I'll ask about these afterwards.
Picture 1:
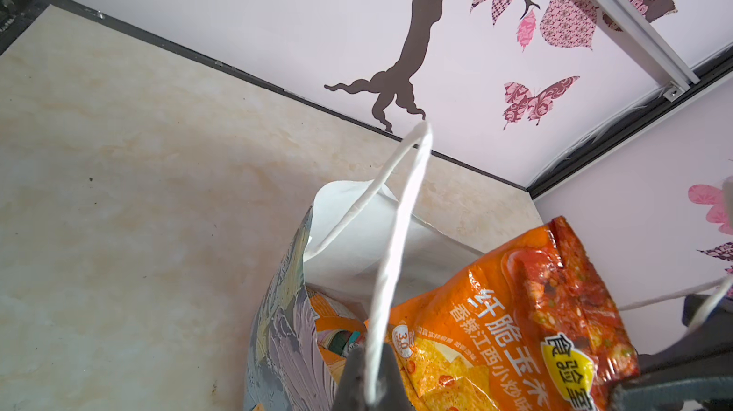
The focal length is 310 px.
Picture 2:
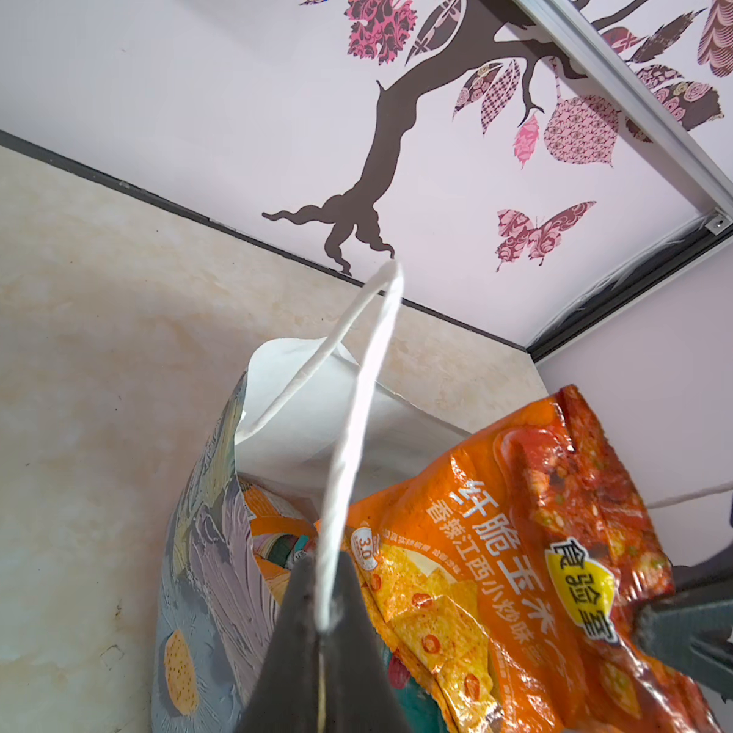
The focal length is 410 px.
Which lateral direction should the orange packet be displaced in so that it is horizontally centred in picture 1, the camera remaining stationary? left
